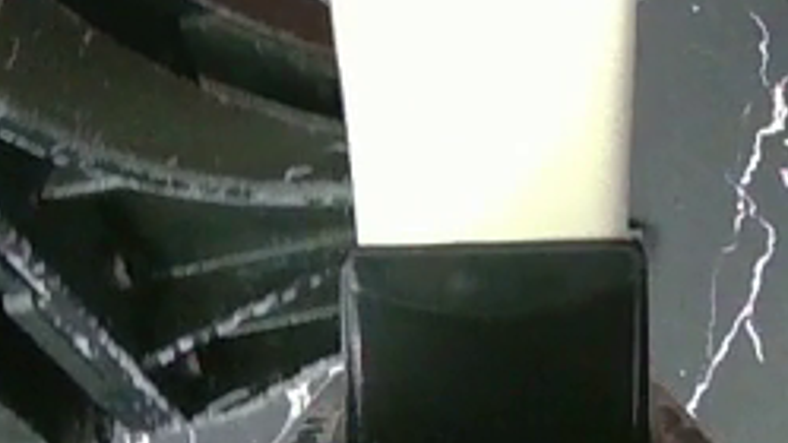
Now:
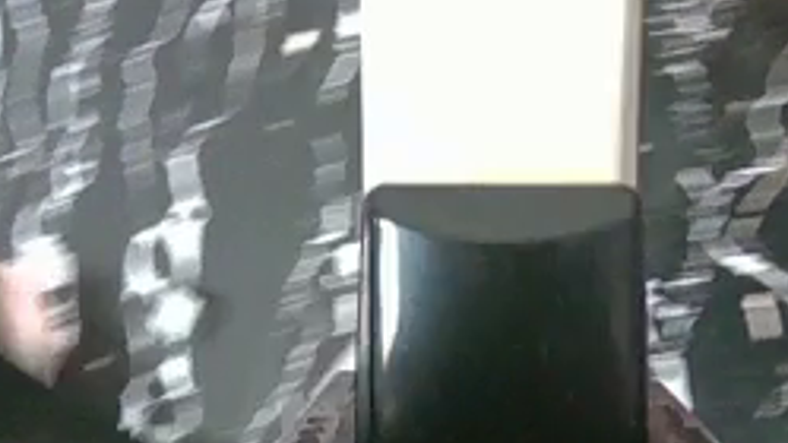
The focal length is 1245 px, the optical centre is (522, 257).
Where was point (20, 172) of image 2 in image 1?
hidden
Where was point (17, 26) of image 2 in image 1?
out of view
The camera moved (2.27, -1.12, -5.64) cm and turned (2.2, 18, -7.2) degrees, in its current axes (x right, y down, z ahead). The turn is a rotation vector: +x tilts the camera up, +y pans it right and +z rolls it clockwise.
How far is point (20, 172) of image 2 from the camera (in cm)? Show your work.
Same point in image 1: hidden, so can't triangulate
Estimated depth ~ 43.0 cm
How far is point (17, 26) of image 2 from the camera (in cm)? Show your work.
Same point in image 1: out of view, so can't triangulate
Estimated depth ~ 44.1 cm
